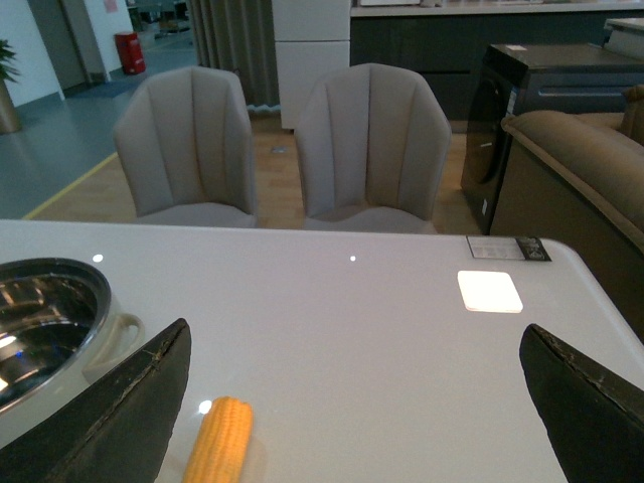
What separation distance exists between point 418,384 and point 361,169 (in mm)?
875

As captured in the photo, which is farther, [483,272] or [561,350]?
[483,272]

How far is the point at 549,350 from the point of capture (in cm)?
8.9

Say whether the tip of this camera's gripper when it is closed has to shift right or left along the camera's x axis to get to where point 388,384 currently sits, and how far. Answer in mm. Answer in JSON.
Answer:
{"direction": "right", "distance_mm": 75}

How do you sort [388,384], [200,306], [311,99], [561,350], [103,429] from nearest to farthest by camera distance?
[103,429]
[561,350]
[388,384]
[200,306]
[311,99]

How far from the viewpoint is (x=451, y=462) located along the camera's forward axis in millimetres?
416

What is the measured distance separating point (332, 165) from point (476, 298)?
0.73 m

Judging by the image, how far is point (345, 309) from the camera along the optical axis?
2.036 ft

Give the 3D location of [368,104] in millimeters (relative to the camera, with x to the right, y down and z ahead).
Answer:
(135, -414, 1166)

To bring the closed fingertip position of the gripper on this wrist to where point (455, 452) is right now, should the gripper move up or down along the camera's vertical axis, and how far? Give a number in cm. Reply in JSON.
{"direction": "down", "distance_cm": 19.8}

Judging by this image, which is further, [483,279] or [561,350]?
[483,279]

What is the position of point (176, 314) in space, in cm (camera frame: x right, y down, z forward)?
(-22.2, 10.4, 61.0)

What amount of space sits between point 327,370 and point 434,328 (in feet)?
0.57

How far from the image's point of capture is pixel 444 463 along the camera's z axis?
0.42 metres

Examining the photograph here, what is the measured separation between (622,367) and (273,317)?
47.9cm

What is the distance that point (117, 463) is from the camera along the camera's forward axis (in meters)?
0.07

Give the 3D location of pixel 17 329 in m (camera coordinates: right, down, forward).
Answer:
(-0.356, 0.098, 0.464)

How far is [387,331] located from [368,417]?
0.15 m

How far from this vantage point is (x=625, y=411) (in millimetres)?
70

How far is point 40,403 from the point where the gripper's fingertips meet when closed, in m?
0.35

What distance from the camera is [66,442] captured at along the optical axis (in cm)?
6.2

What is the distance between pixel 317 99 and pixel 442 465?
0.98 meters

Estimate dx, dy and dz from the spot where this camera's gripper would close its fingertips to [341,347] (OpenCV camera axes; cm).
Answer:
(1.9, 11.8, 45.3)

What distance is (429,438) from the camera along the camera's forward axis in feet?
1.44

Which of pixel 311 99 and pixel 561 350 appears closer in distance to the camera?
pixel 561 350

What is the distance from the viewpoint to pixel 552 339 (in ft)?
0.30

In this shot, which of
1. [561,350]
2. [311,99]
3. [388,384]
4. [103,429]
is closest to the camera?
[103,429]
